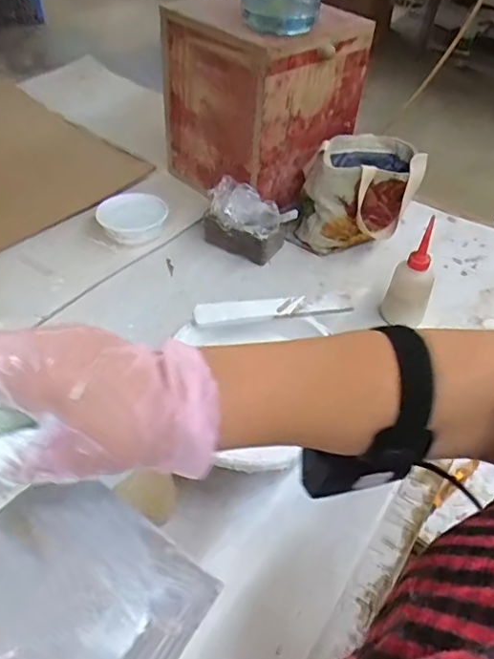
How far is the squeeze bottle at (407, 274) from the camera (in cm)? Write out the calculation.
Opposite edges: (434, 216), (389, 325)
Actual size across the line of sight ~ 16.6 cm
Size in the image = sqrt((434 - 389)**2 + (325 - 216)**2) = 118 px
Focal length ~ 530 px
Depth = focal length * actual size / size in the image = 530 * 16.6 / 118 = 74.6 cm
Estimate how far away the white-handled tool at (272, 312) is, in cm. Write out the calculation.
Opposite edges: (192, 316), (351, 301)
Actual size across the line of sight ~ 20.1 cm
Size in the image = sqrt((351 - 192)**2 + (316 - 301)**2) = 160 px
Depth = focal length * actual size / size in the image = 530 * 20.1 / 160 = 66.6 cm
